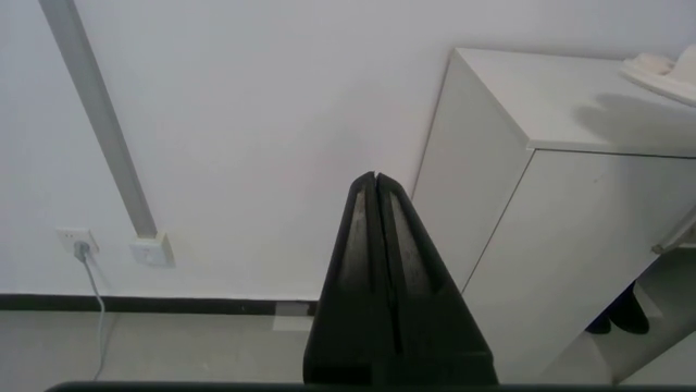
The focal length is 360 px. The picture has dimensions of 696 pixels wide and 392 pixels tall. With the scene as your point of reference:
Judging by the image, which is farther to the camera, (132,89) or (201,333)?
(201,333)

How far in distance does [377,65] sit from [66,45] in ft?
1.37

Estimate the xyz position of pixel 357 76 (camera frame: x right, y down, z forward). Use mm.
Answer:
(17, -180, 523)

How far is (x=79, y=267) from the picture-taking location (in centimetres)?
77.4

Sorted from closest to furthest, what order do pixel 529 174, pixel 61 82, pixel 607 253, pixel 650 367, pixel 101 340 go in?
1. pixel 529 174
2. pixel 607 253
3. pixel 61 82
4. pixel 650 367
5. pixel 101 340

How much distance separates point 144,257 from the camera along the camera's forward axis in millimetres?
724

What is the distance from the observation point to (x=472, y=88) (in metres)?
0.43

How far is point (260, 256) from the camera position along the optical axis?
767mm

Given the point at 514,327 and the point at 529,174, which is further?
the point at 514,327

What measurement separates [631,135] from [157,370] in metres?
0.94

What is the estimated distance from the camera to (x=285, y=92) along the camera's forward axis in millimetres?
533

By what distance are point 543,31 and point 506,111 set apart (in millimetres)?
244

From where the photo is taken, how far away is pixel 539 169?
31.7 centimetres

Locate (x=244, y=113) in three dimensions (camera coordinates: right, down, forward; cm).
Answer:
(-15.8, -13.3, 55.3)

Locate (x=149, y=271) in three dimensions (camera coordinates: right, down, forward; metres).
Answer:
(-0.434, 0.160, 0.785)

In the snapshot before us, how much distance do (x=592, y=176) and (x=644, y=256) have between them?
182 mm

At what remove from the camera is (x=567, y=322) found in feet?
1.71

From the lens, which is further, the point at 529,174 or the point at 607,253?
the point at 607,253

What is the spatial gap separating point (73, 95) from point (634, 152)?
702 millimetres

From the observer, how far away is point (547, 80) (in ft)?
1.39

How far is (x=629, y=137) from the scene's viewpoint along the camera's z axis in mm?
322

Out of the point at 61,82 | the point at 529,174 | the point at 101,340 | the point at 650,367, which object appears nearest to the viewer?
the point at 529,174

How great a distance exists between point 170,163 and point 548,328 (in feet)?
2.16
